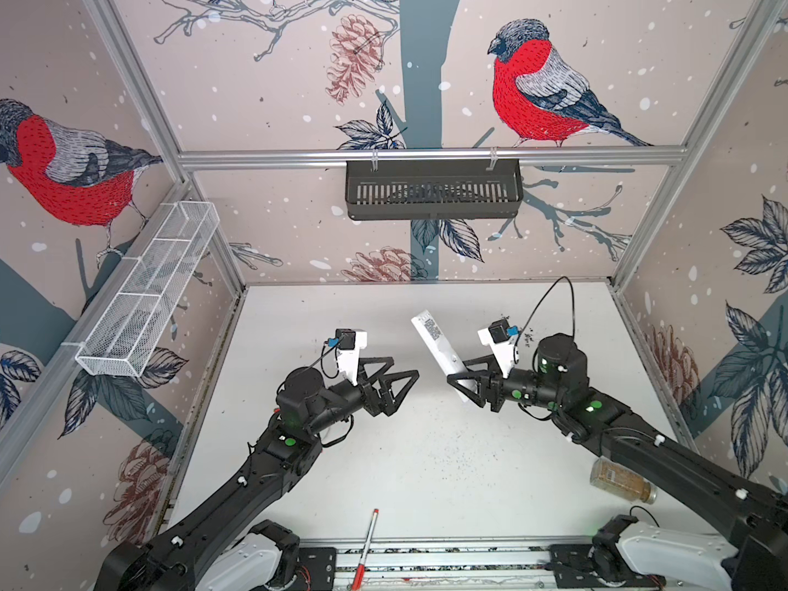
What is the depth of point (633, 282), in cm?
122.6
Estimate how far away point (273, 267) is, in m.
1.261
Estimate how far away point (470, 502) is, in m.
0.836
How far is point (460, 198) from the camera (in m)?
1.097
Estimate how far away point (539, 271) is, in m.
1.272
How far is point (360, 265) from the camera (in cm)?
125.7
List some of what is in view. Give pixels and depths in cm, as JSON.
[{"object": "black hanging basket shelf", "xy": [375, 190], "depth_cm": 97.7}, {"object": "white wire mesh shelf", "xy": [165, 254], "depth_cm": 88.3}]
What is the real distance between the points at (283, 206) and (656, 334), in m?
1.084
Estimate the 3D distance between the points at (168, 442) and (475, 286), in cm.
94.6
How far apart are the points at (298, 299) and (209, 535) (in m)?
0.839
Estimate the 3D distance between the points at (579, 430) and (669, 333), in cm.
63.6
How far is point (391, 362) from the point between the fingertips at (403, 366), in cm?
5.0
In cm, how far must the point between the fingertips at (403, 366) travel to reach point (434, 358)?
5.7
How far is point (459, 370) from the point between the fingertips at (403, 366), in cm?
10.2
